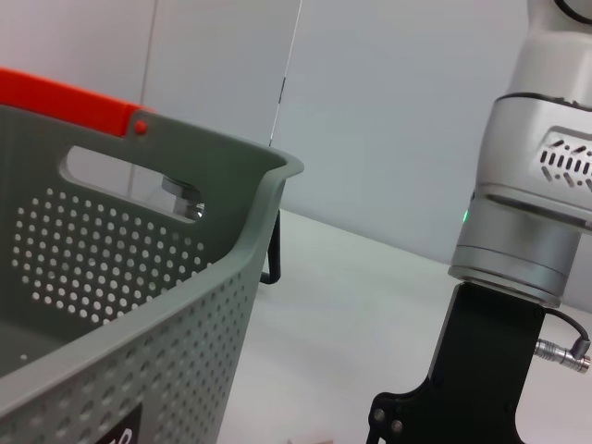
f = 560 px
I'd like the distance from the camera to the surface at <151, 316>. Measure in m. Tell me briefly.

I'd estimate 0.187 meters.

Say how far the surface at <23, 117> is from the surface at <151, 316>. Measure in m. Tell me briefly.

My estimate is 0.263 meters.

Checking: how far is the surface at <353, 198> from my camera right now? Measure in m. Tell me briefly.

I'd say 0.910 meters.

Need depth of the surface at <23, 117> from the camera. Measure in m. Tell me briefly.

About 0.388 meters.

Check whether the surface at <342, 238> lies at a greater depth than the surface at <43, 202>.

Yes.

